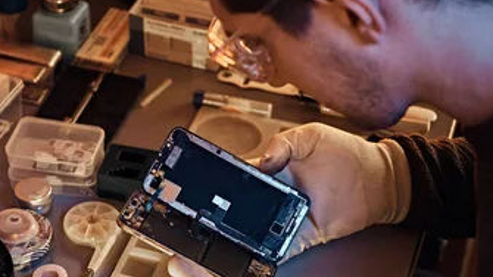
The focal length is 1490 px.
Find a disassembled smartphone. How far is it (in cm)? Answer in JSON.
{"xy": [215, 212], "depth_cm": 135.6}
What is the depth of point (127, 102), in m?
1.538
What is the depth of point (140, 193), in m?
1.374
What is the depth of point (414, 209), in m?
1.394
